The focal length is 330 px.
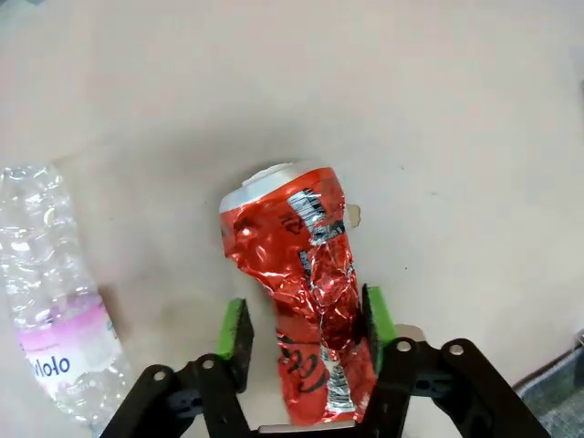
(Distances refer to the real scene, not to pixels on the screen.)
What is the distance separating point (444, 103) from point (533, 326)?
0.175 metres

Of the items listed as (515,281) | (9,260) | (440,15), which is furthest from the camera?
(515,281)

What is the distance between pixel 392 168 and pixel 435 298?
8.2 centimetres

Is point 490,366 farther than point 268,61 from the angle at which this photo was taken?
No

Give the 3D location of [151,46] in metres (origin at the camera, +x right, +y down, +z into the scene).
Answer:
(-0.078, -0.097, 0.152)

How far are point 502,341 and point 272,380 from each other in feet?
0.531

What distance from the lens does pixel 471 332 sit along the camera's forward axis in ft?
0.617

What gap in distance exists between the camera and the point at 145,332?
17.2 centimetres

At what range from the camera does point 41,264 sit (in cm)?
13.3

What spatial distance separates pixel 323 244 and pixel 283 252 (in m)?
0.016

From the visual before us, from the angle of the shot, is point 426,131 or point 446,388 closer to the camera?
point 446,388

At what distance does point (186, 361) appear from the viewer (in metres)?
0.176

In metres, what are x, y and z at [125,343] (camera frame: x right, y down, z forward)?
(-0.100, 0.071, 0.172)

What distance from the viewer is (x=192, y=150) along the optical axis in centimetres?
16.1

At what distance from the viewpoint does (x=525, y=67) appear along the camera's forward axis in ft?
0.551

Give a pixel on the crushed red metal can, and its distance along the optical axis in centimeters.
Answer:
[301, 265], 13.0 centimeters

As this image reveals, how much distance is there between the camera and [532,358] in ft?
0.649

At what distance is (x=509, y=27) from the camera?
0.537ft

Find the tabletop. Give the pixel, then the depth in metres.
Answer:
(438, 109), 0.168 metres
